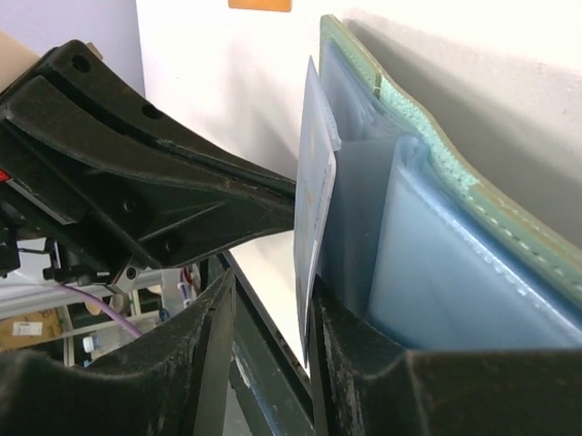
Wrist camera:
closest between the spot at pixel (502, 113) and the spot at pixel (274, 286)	the spot at pixel (502, 113)
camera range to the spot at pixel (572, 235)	0.086 metres
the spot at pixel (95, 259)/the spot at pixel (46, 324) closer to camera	the spot at pixel (95, 259)
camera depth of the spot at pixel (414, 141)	0.095 metres
